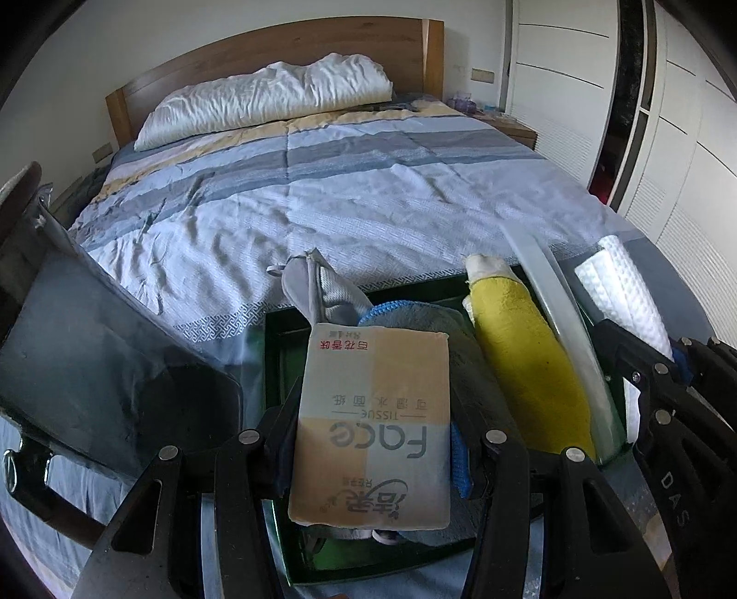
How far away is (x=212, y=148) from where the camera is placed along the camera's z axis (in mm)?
733

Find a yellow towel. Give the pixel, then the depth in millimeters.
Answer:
[521,350], 180 millimeters

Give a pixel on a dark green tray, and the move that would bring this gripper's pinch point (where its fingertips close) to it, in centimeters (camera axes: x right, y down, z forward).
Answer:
(277,350), offset (-7.9, -0.4, 10.6)

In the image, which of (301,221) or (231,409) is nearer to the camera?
(231,409)

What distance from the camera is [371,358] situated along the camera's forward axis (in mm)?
94

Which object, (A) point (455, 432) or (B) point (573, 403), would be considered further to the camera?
(B) point (573, 403)

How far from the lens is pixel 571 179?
470mm

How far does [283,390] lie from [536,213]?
431 mm

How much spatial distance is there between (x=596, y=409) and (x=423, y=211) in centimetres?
31.6

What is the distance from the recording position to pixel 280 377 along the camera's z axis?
0.225 meters

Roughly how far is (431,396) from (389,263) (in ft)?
0.747

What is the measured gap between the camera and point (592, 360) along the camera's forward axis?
18.9 centimetres

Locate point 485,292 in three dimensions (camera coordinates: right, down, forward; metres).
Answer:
(0.091, -0.017, 0.211)

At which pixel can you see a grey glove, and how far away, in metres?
(318, 295), 0.202 metres

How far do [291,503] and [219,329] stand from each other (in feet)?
0.762

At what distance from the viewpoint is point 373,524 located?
0.068 metres

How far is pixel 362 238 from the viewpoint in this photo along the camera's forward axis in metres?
0.332

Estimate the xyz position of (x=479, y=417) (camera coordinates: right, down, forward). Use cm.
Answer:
(3.6, 3.4, 8.5)

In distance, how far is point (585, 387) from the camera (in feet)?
0.580

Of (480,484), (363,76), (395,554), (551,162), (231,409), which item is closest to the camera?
(480,484)
